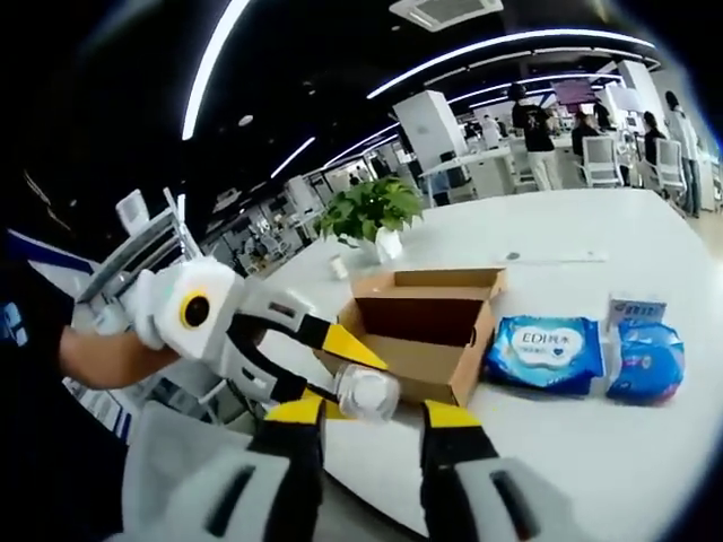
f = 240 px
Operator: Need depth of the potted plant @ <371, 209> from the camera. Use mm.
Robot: 736 mm from the camera.
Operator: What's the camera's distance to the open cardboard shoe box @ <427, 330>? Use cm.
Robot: The open cardboard shoe box @ <427, 330> sits about 43.0 cm away.
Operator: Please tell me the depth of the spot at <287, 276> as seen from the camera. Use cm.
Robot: Roughly 141.3 cm from the viewpoint.
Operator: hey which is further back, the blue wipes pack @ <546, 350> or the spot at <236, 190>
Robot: The spot at <236, 190>.
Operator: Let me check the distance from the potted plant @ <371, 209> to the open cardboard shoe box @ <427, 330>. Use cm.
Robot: About 46.7 cm.
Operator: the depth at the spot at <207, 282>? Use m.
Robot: The spot at <207, 282> sits about 0.130 m away.
